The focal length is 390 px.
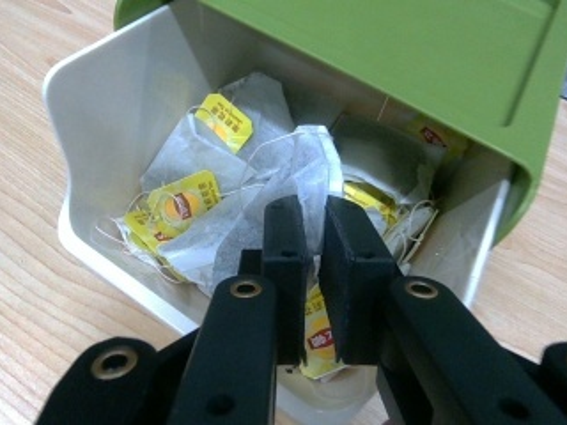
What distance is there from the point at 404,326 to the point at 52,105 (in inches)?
4.74

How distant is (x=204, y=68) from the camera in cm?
17.8

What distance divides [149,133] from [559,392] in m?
0.163

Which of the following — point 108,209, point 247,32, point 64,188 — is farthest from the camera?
point 64,188

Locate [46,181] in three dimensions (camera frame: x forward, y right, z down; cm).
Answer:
(22.7, -14.3, -1.9)

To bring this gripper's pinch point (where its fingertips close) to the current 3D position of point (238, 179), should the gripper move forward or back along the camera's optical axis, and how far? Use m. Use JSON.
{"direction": "forward", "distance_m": 0.060}

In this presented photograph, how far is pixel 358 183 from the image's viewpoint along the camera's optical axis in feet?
0.589

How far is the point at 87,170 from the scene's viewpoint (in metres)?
0.147

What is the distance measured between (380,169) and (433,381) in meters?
0.134

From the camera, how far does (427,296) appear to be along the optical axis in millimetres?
70

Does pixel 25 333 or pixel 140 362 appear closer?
pixel 140 362

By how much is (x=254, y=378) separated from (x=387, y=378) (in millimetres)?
32

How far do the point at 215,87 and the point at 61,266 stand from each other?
0.124 m

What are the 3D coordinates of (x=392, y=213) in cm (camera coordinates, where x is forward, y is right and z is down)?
(17.5, 4.9, 0.0)

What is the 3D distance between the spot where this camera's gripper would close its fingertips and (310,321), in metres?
0.054

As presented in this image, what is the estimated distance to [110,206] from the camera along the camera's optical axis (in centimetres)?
16.8

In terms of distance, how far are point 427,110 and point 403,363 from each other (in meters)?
0.073

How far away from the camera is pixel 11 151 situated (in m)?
0.235

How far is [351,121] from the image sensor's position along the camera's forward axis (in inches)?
7.86

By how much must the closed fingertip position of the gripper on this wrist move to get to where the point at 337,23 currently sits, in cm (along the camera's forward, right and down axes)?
(2.3, 1.3, -7.3)

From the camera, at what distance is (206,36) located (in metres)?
0.168

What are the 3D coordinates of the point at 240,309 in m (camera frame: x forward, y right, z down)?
(0.066, -0.008, 0.017)

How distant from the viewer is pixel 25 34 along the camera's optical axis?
0.974 ft

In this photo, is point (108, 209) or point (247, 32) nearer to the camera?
point (108, 209)

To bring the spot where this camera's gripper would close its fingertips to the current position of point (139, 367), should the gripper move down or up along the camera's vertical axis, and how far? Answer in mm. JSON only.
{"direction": "down", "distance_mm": 16}

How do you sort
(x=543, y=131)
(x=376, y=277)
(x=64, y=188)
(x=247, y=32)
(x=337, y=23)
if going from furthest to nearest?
(x=64, y=188)
(x=247, y=32)
(x=337, y=23)
(x=543, y=131)
(x=376, y=277)

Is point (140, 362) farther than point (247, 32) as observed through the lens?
No
